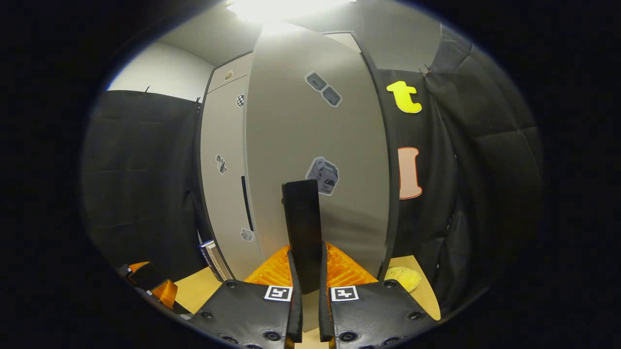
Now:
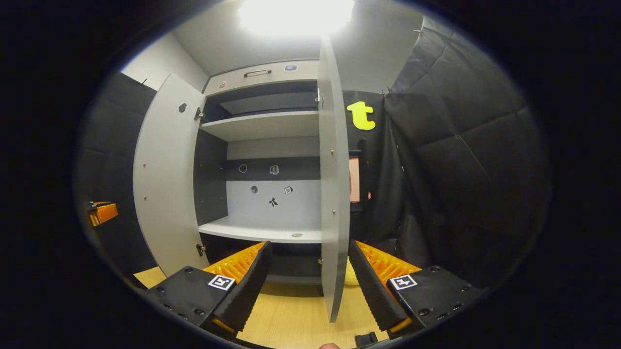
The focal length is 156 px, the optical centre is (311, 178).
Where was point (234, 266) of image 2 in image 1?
on the gripper
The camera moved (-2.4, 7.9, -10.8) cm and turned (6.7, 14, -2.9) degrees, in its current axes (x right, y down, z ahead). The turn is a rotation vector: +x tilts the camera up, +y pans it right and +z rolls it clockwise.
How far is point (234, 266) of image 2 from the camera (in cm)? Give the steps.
Same point in image 1: it moves with the camera, so can't triangulate
Depth by eye ≈ 8.8 cm
